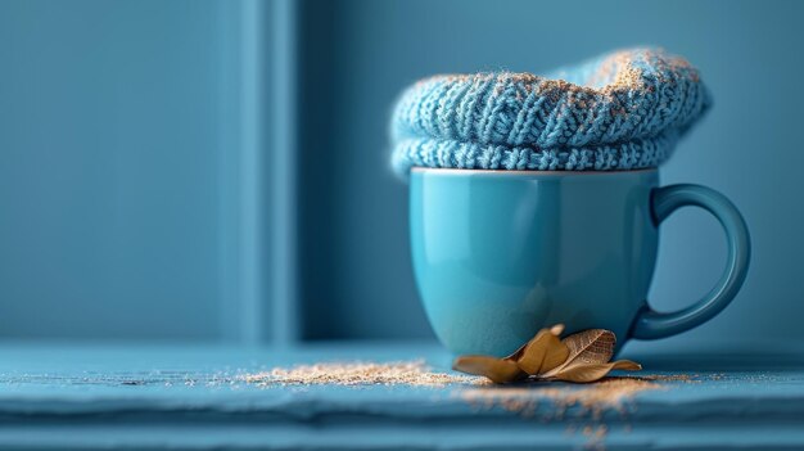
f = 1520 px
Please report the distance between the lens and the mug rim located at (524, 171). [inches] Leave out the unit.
21.0
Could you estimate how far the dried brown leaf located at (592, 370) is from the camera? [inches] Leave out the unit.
20.5
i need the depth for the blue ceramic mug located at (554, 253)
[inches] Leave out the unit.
21.1
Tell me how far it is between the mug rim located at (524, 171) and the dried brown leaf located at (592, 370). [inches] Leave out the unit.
2.9
